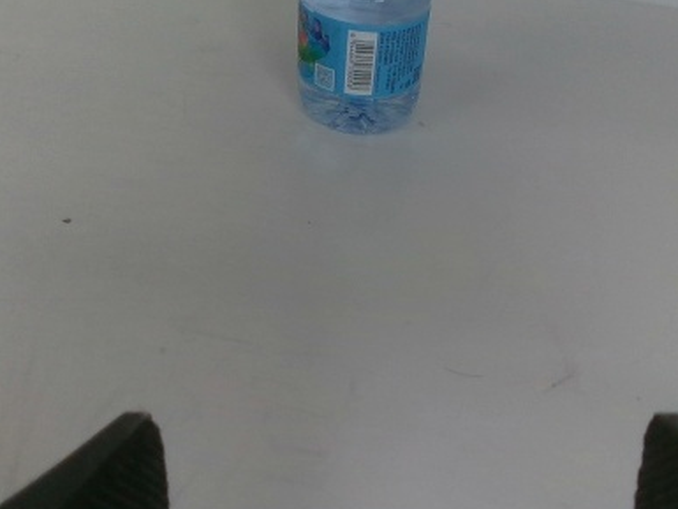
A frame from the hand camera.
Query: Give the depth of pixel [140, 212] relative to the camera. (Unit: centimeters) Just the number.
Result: 34.5
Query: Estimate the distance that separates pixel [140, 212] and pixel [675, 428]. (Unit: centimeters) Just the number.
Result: 27.6
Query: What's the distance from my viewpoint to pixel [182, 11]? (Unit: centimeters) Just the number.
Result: 49.0
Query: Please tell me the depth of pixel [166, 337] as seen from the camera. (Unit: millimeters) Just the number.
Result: 294
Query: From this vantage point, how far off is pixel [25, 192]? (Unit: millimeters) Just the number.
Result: 350
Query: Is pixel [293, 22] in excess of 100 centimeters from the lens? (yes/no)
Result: no
